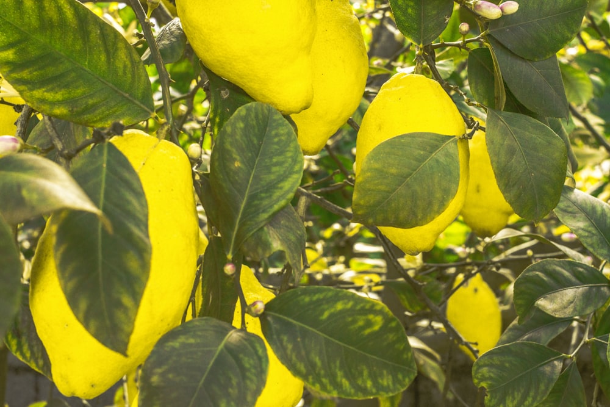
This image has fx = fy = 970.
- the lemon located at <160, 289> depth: 40.5 cm.
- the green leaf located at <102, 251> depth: 36.7 cm.
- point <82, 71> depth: 43.8 cm.
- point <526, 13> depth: 52.5 cm.
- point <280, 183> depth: 43.7 cm.
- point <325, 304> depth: 43.0 cm.
